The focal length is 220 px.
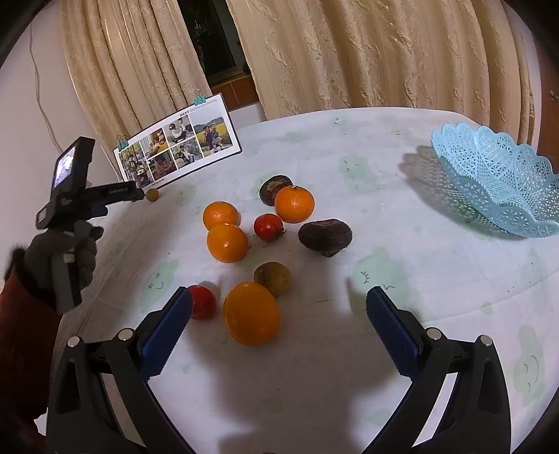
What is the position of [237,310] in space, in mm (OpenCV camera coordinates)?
(-25, 50, 124)

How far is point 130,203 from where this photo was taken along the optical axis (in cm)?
42.9

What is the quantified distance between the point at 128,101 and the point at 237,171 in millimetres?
712

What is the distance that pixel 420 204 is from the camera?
184 mm

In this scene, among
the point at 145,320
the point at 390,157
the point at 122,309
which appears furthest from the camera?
the point at 390,157

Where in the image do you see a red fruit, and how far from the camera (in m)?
(202, 301), 0.153 m

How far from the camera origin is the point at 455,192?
18.0 cm

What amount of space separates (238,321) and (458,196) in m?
0.252

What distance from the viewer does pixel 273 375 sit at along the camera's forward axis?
0.114m

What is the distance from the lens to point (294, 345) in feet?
0.418

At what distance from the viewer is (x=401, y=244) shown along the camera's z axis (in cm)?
15.8

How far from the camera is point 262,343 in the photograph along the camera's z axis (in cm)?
12.1

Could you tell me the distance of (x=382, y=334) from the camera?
8.3cm

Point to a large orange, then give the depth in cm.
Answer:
[251,313], 12.3 cm

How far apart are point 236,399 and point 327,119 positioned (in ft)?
1.647

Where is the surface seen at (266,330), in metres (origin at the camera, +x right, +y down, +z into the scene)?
(-0.006, 0.061, 0.120)

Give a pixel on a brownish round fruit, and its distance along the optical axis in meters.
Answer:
(272, 278), 0.151 meters

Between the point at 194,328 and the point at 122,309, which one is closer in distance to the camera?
the point at 194,328

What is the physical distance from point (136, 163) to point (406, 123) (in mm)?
600

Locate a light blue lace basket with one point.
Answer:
(503, 181)

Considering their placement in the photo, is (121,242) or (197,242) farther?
(121,242)
